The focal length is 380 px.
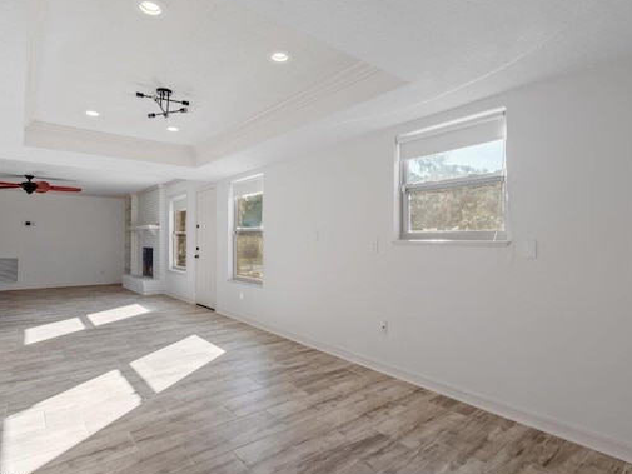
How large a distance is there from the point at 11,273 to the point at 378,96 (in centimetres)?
1017

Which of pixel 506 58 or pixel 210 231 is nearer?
pixel 506 58

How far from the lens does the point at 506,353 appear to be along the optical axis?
2763mm

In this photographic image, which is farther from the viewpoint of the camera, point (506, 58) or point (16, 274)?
point (16, 274)

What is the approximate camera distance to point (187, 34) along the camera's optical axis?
243 cm

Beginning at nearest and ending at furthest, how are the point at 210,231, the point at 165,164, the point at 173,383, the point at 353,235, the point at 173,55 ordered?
the point at 173,55
the point at 173,383
the point at 353,235
the point at 165,164
the point at 210,231

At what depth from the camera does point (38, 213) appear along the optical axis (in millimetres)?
9307

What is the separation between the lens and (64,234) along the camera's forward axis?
9.70 meters

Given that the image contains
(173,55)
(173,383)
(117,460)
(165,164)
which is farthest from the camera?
(165,164)

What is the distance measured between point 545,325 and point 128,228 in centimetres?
1012

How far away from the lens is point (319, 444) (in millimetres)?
2289

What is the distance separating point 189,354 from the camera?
3.99 m

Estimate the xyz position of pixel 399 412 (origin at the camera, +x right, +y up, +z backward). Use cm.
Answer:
(59, -125, -276)

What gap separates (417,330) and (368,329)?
56cm

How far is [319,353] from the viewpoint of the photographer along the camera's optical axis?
414cm

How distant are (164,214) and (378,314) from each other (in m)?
6.26

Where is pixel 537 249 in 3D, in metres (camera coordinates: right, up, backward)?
(1.47, -0.08, -2.62)

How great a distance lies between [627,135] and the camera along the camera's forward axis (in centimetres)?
229

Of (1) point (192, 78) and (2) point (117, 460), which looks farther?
(1) point (192, 78)

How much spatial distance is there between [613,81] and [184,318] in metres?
5.58

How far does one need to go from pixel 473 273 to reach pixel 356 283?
1.23m

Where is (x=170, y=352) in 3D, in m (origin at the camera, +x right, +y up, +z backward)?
(-1.58, -1.25, -4.07)

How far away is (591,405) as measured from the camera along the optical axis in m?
2.38
